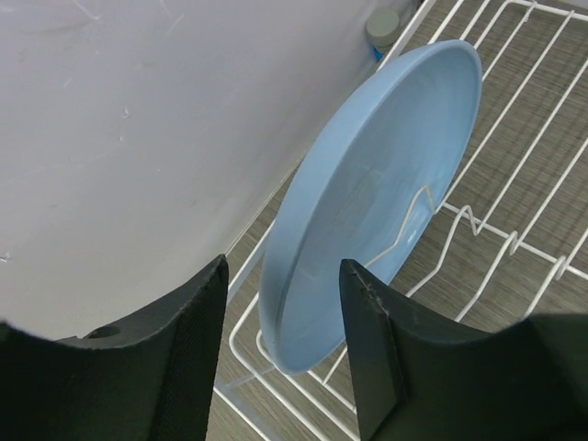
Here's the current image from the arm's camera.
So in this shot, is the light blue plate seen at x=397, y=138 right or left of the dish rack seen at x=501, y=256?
Left
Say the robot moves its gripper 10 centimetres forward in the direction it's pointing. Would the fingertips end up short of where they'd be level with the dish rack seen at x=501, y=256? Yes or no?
No
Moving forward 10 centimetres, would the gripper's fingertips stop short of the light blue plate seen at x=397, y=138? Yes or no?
No
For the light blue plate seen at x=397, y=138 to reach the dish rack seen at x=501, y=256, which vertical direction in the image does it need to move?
Down
